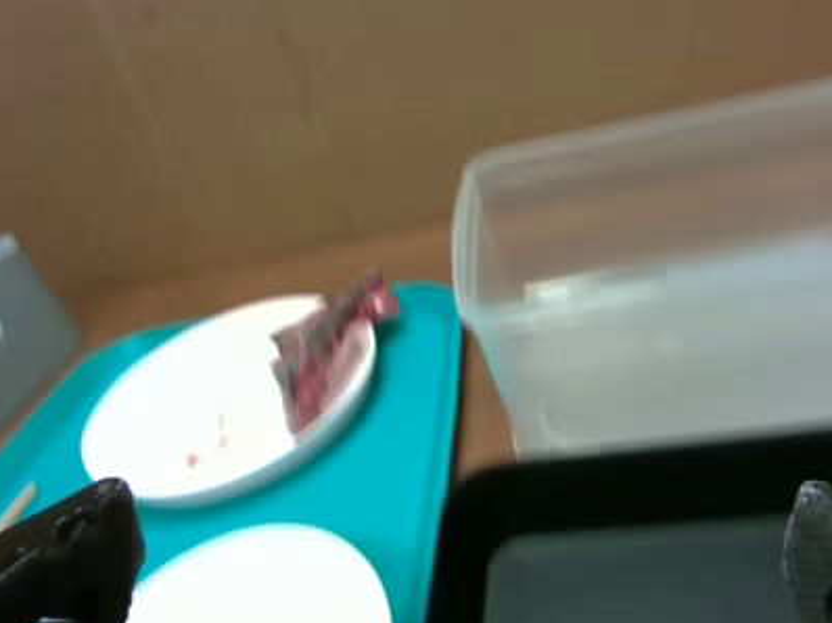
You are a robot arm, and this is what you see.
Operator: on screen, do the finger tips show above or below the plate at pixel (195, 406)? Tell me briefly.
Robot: The finger tips appear below the plate at pixel (195, 406) in the image.
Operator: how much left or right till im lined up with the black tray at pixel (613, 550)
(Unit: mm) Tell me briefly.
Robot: 63mm right or so.
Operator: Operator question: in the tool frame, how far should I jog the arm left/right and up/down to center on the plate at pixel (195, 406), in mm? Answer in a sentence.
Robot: The gripper should go 174mm left and 193mm down.
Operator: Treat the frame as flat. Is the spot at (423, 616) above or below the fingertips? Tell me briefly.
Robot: The spot at (423, 616) appears below the fingertips in the frame.
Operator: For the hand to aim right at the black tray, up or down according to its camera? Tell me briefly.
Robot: Direction: down.
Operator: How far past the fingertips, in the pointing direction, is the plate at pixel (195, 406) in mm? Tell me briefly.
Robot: About 290mm, forward only.
